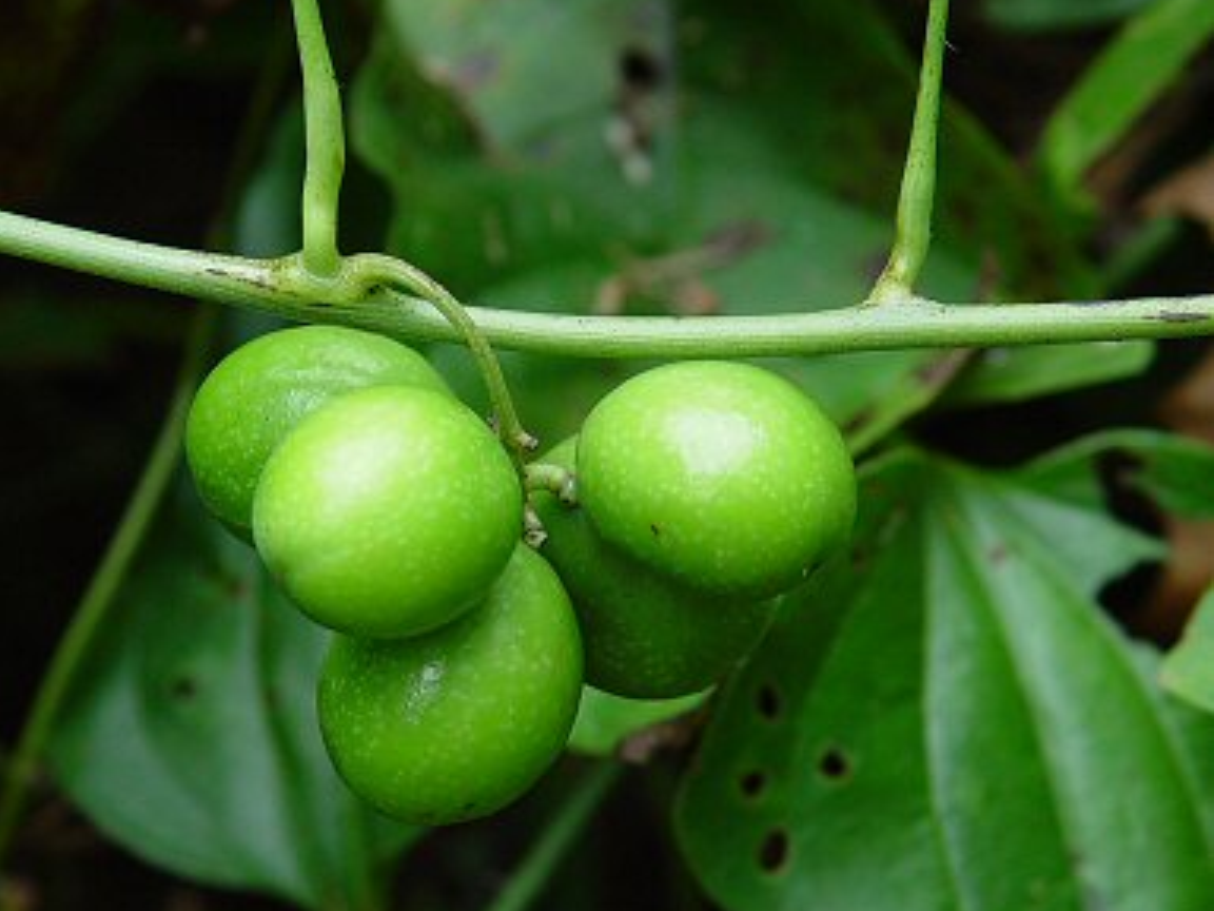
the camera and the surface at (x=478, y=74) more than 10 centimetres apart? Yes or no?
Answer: yes
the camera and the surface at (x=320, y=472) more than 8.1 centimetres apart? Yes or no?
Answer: yes
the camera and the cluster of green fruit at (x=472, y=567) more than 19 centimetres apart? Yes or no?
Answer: no
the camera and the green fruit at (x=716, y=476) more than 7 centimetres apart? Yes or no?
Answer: yes
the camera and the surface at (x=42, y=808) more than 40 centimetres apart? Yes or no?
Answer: no
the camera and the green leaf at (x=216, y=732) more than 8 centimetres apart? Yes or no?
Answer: yes
